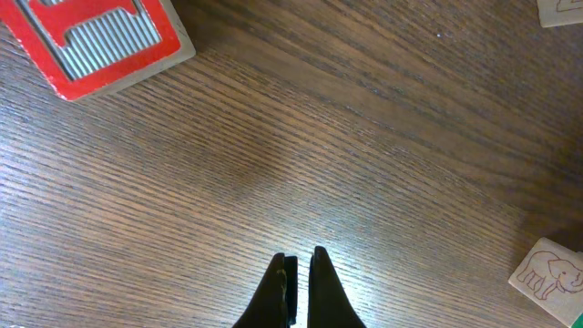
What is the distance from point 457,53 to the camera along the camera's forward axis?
0.368 ft

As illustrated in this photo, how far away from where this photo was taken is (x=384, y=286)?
5.57 inches

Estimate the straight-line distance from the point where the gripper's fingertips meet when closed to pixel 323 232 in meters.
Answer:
0.033

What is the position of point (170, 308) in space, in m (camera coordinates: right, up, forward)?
(-0.050, -0.060, 0.122)

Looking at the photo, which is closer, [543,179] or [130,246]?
[130,246]

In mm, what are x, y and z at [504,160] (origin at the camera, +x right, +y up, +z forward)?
(96, 2, 132)

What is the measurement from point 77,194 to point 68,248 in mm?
22

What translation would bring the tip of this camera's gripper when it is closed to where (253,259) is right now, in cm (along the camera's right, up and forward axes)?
(-1.5, -0.5, 2.7)

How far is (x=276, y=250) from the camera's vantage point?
4.85 inches

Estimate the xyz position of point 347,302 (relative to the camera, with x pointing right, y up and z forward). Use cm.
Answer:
(1.3, -3.1, 6.7)

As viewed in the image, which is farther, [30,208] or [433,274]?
[433,274]

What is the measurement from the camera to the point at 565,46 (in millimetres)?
120

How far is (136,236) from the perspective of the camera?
110 millimetres

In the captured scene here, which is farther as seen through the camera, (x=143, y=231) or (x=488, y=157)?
(x=488, y=157)

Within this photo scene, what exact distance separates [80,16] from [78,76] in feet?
0.040

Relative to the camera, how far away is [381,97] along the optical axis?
11.1 cm

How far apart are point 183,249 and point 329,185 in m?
0.062

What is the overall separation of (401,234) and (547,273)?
0.090 m

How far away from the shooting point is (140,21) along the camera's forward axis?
63mm

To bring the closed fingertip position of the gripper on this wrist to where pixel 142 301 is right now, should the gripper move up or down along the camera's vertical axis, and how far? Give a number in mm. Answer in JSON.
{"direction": "down", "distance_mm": 21}

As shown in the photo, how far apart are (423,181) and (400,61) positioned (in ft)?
0.170

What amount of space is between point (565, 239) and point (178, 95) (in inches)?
7.95

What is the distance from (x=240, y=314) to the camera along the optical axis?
13.0 centimetres

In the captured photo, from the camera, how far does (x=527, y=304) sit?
167 millimetres

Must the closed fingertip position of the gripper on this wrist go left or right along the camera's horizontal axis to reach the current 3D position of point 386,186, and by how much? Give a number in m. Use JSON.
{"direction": "right", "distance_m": 0.041}
